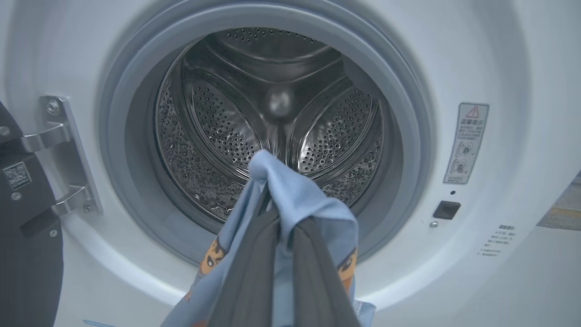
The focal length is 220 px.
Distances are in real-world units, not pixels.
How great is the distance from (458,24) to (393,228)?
20.4 centimetres

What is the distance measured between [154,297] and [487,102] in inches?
17.50

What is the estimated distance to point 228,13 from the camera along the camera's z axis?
0.151m

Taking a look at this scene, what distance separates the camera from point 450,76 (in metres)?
0.175

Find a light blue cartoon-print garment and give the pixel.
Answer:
(295, 200)

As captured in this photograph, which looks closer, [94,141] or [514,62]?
[514,62]

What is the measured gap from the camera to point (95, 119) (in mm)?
192

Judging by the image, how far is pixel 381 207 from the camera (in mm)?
258

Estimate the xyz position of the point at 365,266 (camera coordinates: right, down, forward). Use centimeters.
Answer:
(10.1, 14.0, 29.3)

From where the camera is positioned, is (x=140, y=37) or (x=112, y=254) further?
(x=112, y=254)

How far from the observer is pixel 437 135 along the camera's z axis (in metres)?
0.202

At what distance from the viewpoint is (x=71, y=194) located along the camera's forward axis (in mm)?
219

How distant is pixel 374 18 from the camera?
15.8cm

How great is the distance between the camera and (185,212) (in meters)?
0.314

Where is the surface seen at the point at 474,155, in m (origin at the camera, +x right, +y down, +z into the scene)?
(0.178, -0.005, 0.208)

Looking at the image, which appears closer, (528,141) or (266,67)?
(528,141)

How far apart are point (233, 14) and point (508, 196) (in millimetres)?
296

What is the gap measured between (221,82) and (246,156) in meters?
0.193
